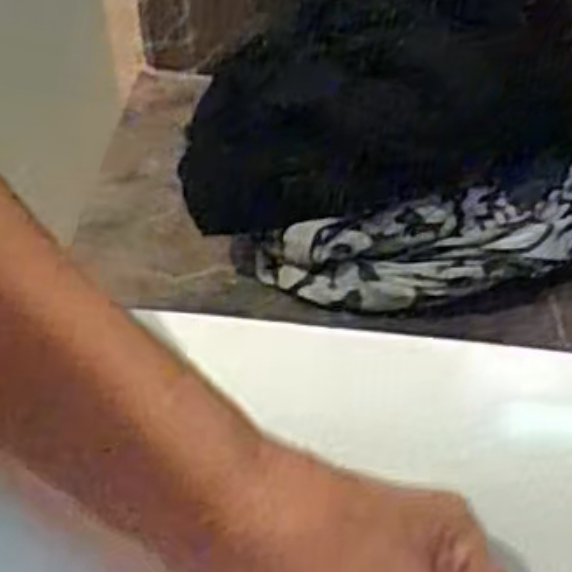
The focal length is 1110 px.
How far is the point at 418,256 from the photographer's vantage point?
0.46m

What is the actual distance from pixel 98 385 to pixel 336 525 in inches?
2.74

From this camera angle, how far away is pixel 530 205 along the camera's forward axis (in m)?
0.45

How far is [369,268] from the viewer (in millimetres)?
463

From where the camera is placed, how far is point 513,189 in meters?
0.45

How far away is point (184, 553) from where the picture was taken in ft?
1.03

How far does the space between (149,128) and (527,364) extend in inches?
10.85

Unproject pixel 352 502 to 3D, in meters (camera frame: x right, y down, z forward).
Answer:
(0.017, 0.056, 0.285)

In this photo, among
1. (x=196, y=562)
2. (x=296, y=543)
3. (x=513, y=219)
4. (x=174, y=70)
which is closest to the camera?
(x=296, y=543)

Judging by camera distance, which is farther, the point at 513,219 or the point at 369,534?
the point at 513,219

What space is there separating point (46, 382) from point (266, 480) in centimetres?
6.1

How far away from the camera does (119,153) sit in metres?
0.56

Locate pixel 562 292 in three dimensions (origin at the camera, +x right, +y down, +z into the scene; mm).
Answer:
(118, 3, 471)

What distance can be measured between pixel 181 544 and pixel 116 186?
26.6cm

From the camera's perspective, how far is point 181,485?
0.28 meters

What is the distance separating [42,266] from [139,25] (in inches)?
12.26

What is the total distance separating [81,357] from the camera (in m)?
0.28

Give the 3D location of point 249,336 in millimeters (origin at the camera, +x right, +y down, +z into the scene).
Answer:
(-12, 17, 366)

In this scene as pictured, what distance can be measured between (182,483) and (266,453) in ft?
0.07

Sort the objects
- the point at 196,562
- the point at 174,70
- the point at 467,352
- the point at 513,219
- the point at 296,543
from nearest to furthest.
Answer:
the point at 296,543, the point at 196,562, the point at 467,352, the point at 513,219, the point at 174,70

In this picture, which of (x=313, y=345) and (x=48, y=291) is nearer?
(x=48, y=291)

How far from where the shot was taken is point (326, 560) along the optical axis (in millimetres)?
276

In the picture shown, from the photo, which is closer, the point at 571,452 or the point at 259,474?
the point at 259,474
